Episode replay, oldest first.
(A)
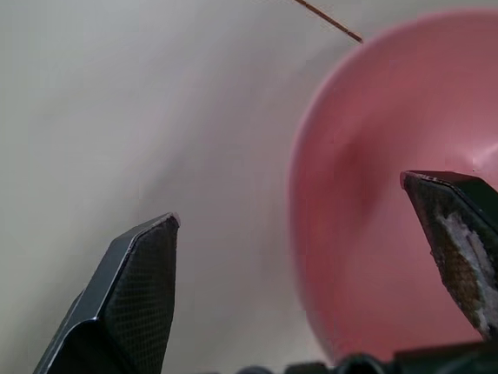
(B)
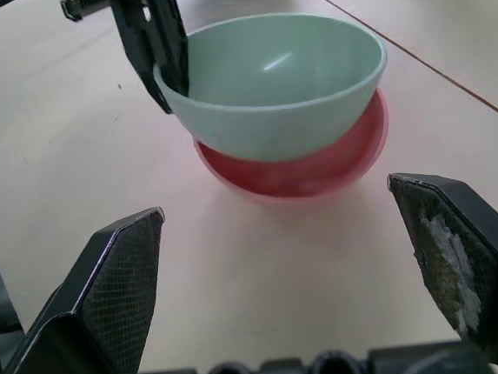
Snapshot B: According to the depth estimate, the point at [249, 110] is 15 cm from the camera.
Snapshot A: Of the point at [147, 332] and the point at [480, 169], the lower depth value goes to the point at [147, 332].
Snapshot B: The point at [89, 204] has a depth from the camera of 25 cm.
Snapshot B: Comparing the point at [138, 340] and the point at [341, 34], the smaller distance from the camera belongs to the point at [138, 340].
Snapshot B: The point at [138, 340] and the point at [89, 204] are 20 cm apart.
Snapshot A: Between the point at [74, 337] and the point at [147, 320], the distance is 2 cm.
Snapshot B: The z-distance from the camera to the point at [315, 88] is 21 cm.
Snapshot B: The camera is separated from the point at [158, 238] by 10 cm.
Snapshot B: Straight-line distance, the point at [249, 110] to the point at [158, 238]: 7 cm.
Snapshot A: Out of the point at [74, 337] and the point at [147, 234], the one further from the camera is the point at [147, 234].
